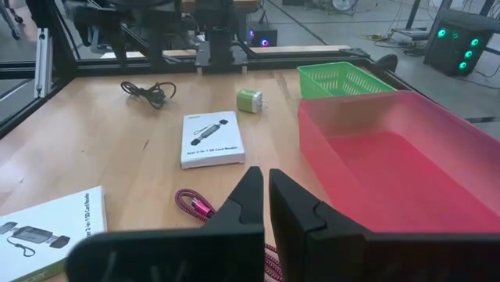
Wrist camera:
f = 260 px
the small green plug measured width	4 cm.
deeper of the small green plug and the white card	The small green plug.
